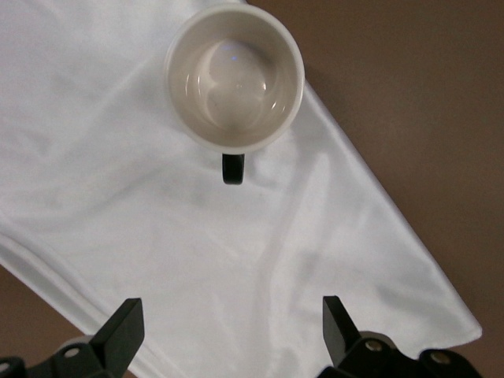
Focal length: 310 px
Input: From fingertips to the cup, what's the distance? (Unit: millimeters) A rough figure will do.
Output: 204 millimeters
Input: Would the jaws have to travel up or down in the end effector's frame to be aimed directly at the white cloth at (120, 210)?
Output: up
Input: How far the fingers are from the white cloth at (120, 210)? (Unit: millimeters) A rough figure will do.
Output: 198 millimeters
